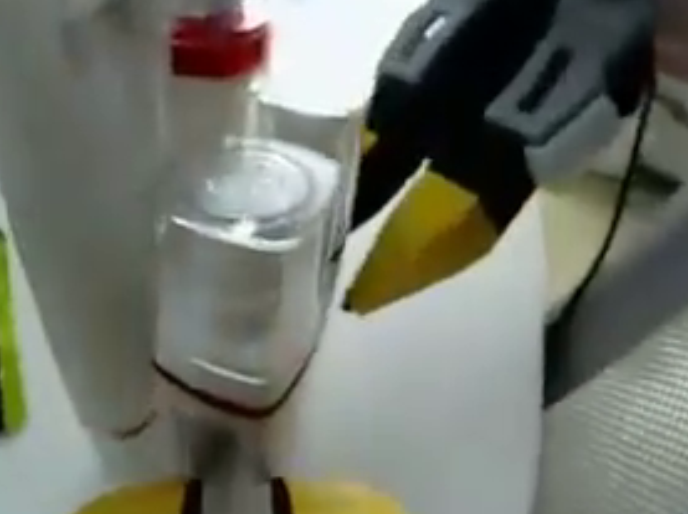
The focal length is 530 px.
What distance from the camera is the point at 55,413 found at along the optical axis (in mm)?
163

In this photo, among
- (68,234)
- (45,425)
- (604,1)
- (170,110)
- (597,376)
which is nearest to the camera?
(68,234)

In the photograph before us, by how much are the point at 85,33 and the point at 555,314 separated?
245 millimetres

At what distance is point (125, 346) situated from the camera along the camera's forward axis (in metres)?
0.110

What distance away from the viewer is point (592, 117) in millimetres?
131

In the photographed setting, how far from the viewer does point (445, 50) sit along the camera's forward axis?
0.165 metres

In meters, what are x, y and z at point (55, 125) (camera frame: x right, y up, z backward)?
(-0.043, 0.020, -0.069)

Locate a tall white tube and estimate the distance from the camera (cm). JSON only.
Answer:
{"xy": [55, 90], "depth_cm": 6.6}

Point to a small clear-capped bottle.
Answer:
(234, 276)

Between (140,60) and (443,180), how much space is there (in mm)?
88

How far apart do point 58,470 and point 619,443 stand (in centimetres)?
21.7

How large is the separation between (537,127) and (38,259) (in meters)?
0.126

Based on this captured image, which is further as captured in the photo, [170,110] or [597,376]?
[597,376]

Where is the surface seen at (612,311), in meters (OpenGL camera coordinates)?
(0.129, -0.025, -0.227)

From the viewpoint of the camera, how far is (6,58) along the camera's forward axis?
59 millimetres

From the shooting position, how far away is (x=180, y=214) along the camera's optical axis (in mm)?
102

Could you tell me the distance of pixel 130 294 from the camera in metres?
0.102

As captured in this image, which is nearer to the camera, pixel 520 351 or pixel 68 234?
pixel 68 234

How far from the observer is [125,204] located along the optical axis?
9.0 cm
